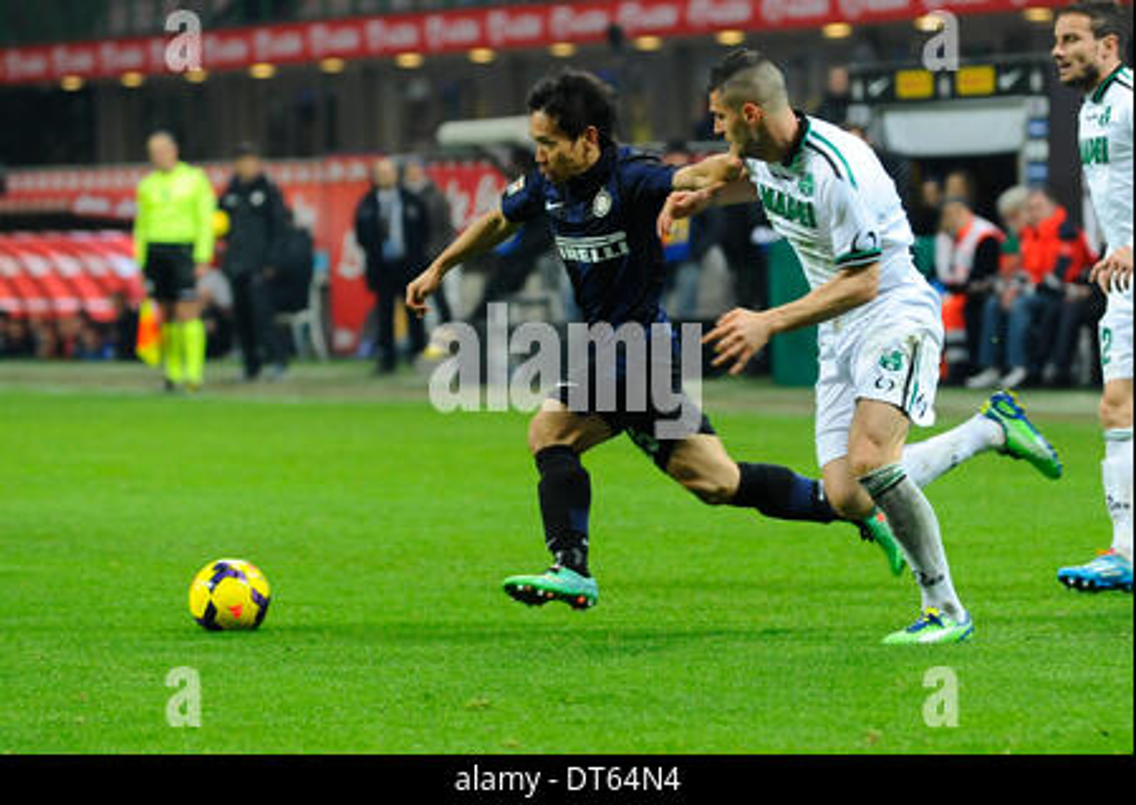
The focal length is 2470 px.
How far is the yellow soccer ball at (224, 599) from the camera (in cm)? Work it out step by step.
Edge pixels: (188, 594), (271, 594)
Real size ~ 30.6 cm
Apparent size = 271 - 188 = 83 px
Distance from the camera = focal length * real size / apparent size = 2470 * 30.6 / 83 = 910.6 cm
